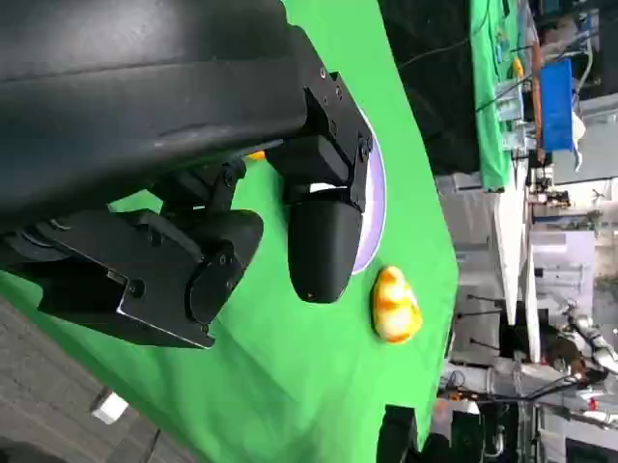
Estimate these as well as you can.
Prompt: Of the two, pixel (429, 79) and pixel (351, 42), which is closest to the camera? Answer in a sentence.
Response: Between pixel (429, 79) and pixel (351, 42), the one more in the foreground is pixel (351, 42).

Prompt: Looking at this photo, what's the depth of pixel (501, 237)? Answer in a sentence.
Response: Pixel (501, 237) has a depth from the camera of 115.3 centimetres.

Prompt: Depth-wise, pixel (31, 341) or pixel (227, 379): which comes first? Answer in a sentence.
Response: Comparing how far pixel (31, 341) and pixel (227, 379) are from the camera, the nearer is pixel (227, 379).

Prompt: How much distance separates the camera from pixel (21, 432)? Answer in a sentence.
Response: The depth of pixel (21, 432) is 71.5 centimetres.

Prompt: At what distance from the camera does pixel (455, 297) appear? Answer in a sentence.
Response: The range from the camera to pixel (455, 297) is 85.4 centimetres.

Prompt: how far away is pixel (501, 237) from pixel (429, 79)
Answer in a sentence.
Response: Going straight from pixel (429, 79) to pixel (501, 237) covers 51.9 centimetres.

Prompt: Q: distance between pixel (351, 42) and pixel (31, 341)? Answer in a sentence.
Response: In the real scene, pixel (351, 42) and pixel (31, 341) are separated by 79.8 centimetres, point to point.

